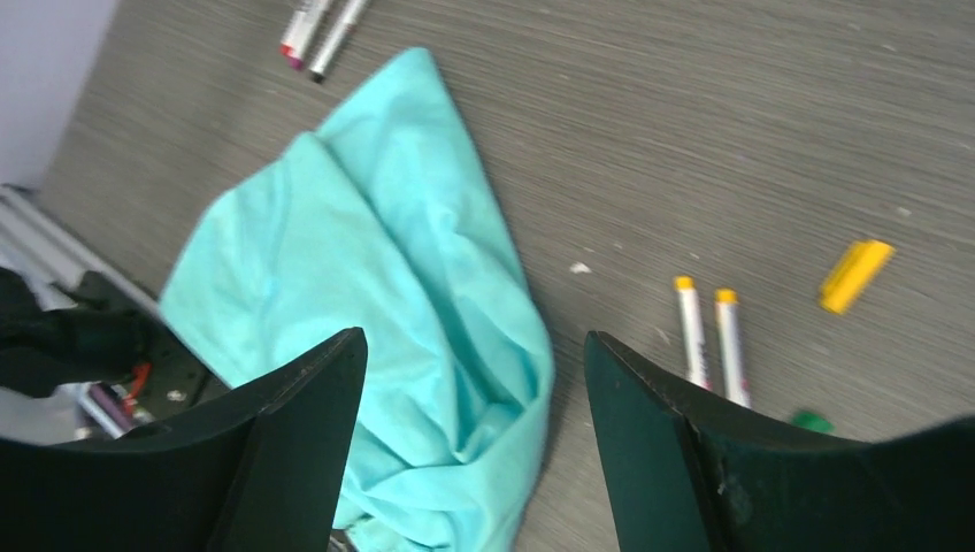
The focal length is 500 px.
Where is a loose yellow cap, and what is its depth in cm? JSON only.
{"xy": [855, 274], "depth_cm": 25.2}
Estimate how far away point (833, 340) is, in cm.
26.1
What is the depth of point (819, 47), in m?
0.28
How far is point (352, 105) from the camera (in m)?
0.39
